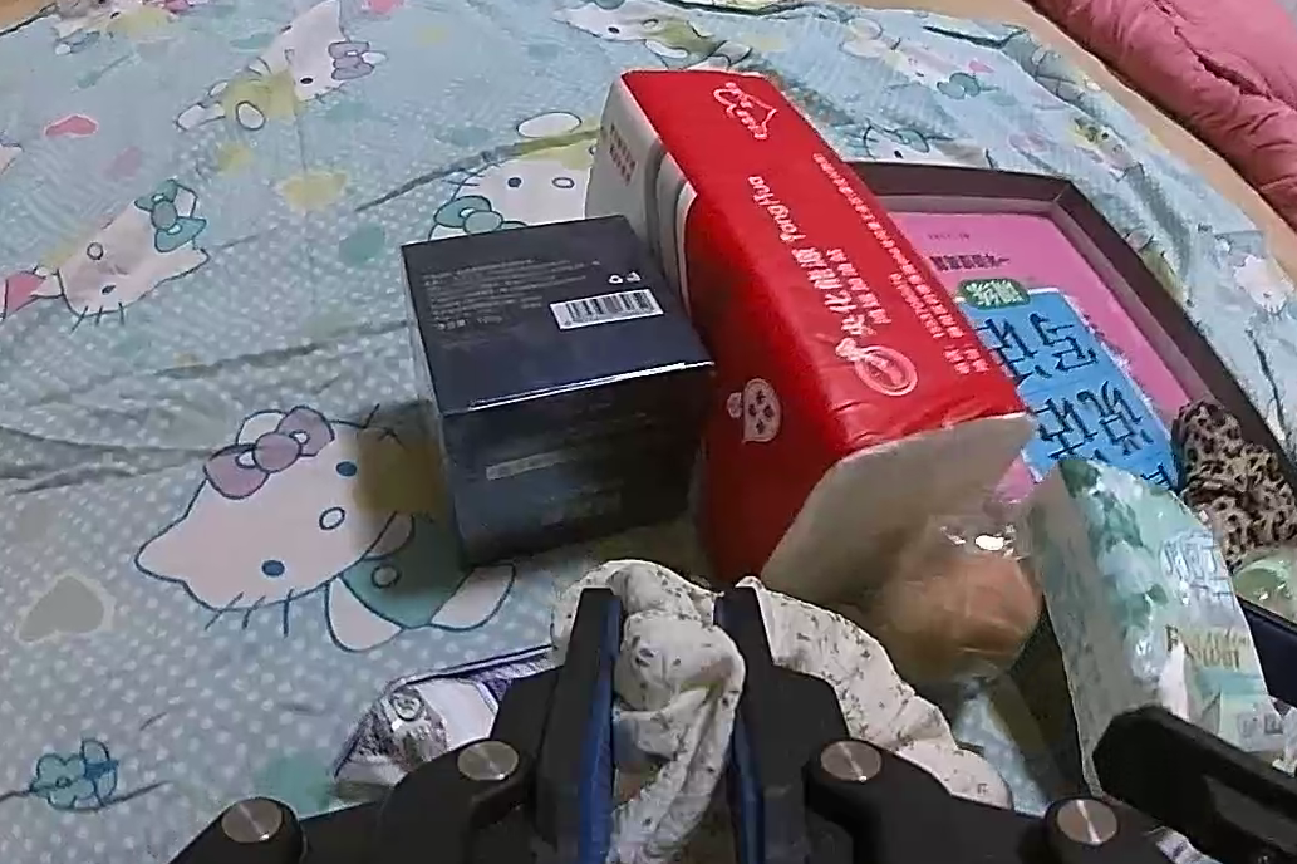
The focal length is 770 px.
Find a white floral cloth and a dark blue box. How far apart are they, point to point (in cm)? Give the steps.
White floral cloth: pixel (683, 741), depth ≈ 9.1 cm
Dark blue box: pixel (555, 374), depth ≈ 19.2 cm
Gap in the image plane ≈ 5.9 cm
Depth gap = 19.2 − 9.1 = 10.1 cm
Total distance = √(gap in the image plane² + depth gap²) = √(5.9² + 10.1²) = 11.7 cm
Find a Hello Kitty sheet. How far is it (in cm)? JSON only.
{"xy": [53, 313], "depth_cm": 22.4}
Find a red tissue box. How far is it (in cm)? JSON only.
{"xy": [806, 313], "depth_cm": 19.4}
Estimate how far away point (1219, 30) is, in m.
0.697
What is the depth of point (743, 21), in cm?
50.7
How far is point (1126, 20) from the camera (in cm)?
69.1
